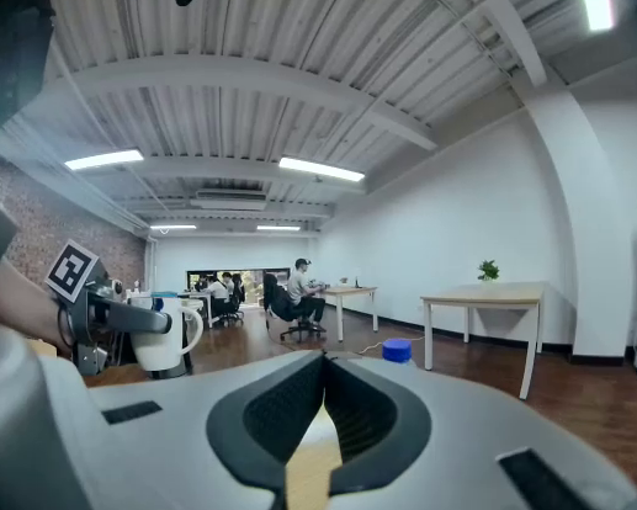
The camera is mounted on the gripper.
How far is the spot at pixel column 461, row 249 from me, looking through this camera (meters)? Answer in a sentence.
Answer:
It's 1.97 meters away.
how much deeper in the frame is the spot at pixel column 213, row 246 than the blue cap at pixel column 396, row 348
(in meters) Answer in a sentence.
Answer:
My estimate is 4.49 meters.
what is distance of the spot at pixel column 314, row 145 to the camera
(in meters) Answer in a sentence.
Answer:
It's about 2.58 meters away.
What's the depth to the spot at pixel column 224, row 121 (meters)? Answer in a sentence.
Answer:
That's 1.90 meters.
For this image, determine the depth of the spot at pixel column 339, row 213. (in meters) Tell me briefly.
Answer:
4.58 meters or so.
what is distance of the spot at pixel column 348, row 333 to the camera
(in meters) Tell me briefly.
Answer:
About 2.85 meters from the camera.
